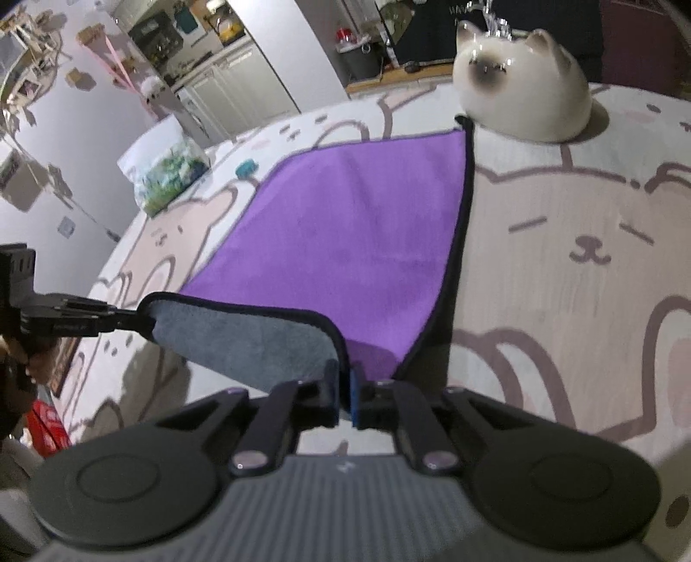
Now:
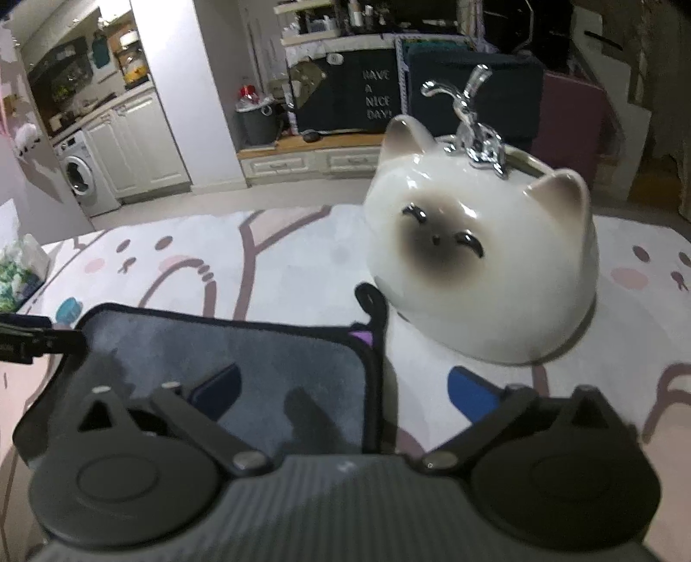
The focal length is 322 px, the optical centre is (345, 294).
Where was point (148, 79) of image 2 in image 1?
[245, 33]
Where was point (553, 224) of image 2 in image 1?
[537, 55]
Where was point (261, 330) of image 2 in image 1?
[398, 140]
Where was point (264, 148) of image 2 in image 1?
[370, 81]
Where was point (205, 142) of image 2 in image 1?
[312, 81]
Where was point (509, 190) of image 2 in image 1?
[515, 45]
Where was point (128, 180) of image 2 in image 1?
[240, 123]
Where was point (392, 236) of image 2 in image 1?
[467, 77]
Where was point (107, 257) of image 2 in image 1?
[271, 138]
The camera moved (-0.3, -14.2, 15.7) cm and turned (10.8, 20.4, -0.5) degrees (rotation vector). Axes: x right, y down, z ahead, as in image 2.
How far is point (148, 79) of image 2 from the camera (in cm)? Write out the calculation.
Same point in image 1: (245, 33)
Lens distortion: too large to triangulate
Estimated depth ≈ 140.2 cm
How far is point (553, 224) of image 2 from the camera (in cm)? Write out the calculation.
Same point in image 1: (537, 55)
Lens distortion: too large to triangulate
Estimated depth ≈ 12.6 cm
